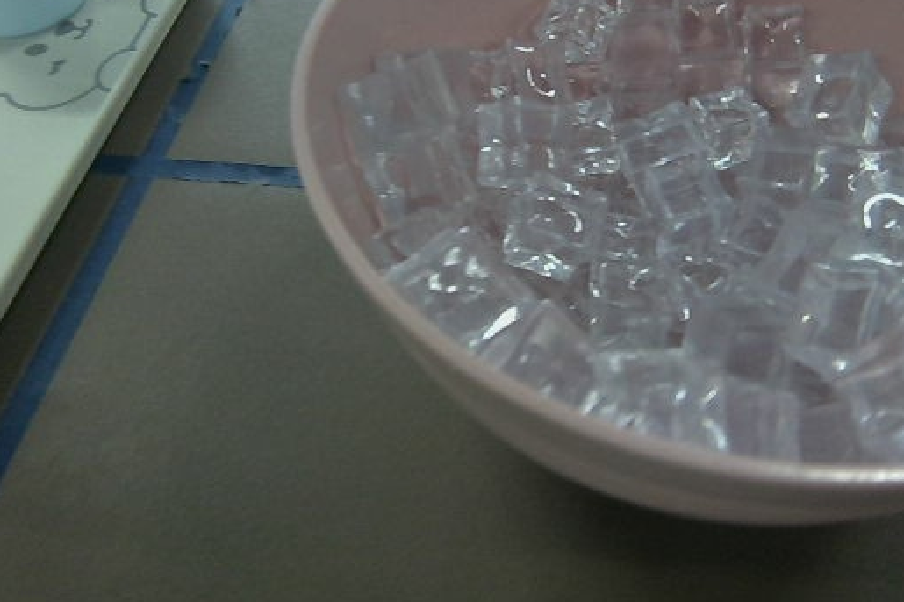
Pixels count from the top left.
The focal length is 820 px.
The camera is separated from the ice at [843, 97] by 24 cm.
